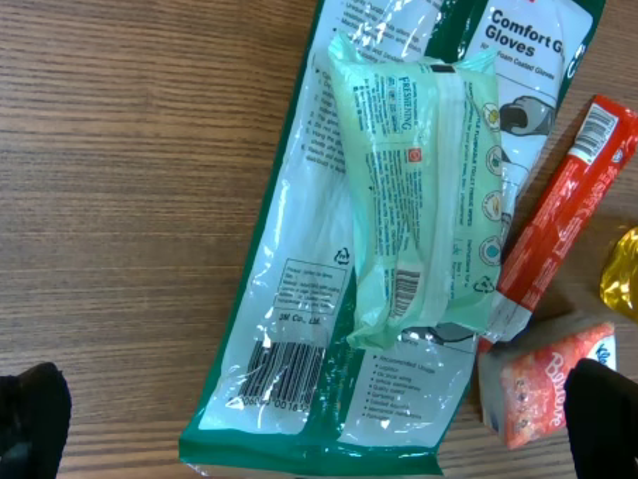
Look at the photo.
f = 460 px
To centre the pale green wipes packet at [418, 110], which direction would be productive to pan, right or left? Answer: right
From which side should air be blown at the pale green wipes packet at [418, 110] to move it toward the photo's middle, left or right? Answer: right
